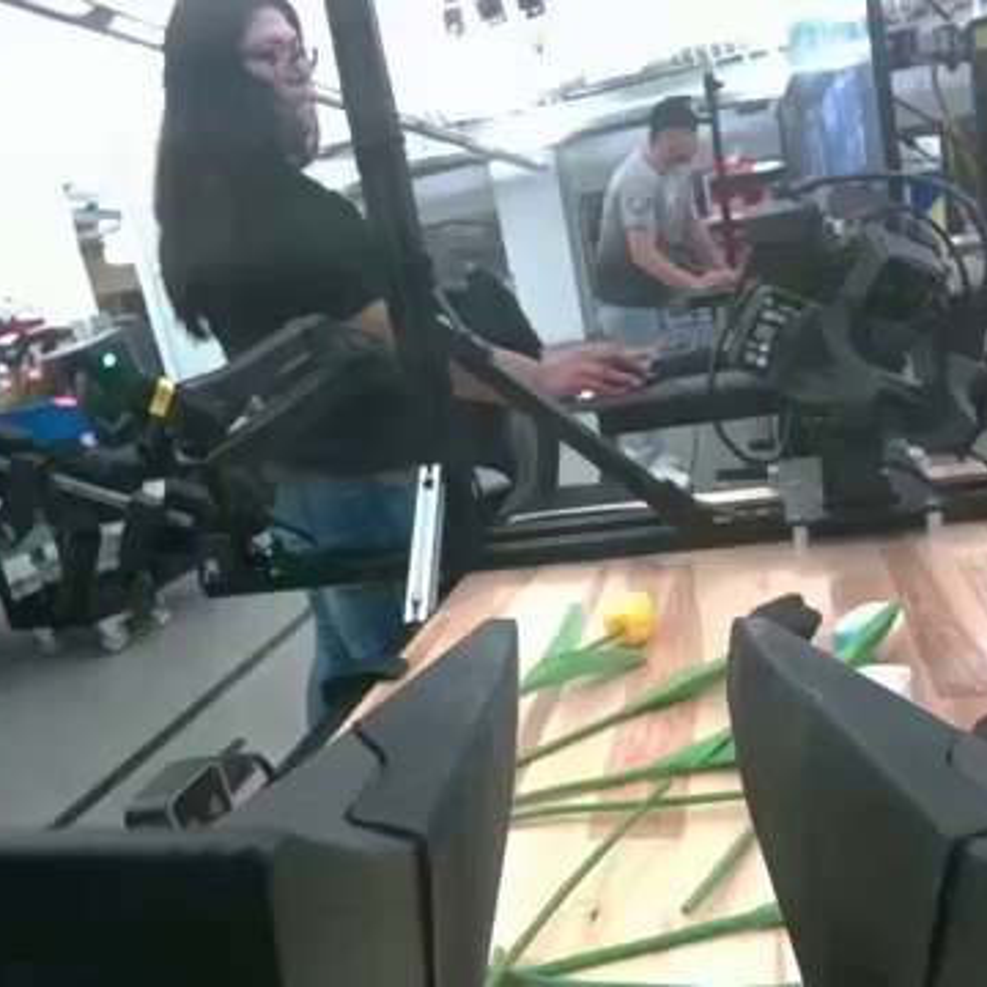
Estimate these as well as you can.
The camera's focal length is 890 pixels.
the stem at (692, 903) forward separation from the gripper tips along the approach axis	19.0 cm.
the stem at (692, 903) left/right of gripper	Right.
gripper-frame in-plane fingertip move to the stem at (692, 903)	Right: 5.2 cm; down: 23.1 cm.
